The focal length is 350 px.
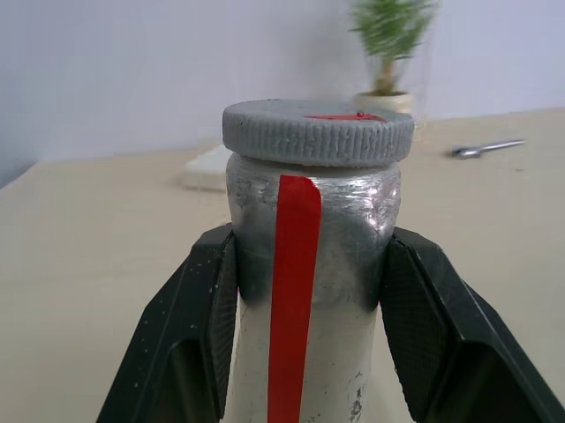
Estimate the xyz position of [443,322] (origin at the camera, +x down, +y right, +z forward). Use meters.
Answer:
(0.020, 0.028, 0.061)

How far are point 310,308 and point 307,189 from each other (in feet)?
0.09

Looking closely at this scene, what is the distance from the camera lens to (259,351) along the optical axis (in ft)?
0.28

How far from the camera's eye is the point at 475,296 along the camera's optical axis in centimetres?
6.4

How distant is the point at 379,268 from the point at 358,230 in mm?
15

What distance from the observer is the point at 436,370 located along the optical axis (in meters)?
0.06

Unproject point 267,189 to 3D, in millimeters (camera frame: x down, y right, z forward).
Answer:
(-5, -3, 73)

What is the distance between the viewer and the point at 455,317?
60mm

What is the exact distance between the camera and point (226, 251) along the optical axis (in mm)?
78

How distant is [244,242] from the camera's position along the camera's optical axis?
81 millimetres

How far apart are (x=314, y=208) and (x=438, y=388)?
0.04 m

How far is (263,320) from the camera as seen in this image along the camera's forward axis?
0.08 meters

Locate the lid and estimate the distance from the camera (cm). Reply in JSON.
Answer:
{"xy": [318, 131], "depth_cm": 6.6}

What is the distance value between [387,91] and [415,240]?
0.55m

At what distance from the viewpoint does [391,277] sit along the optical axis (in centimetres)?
8.3
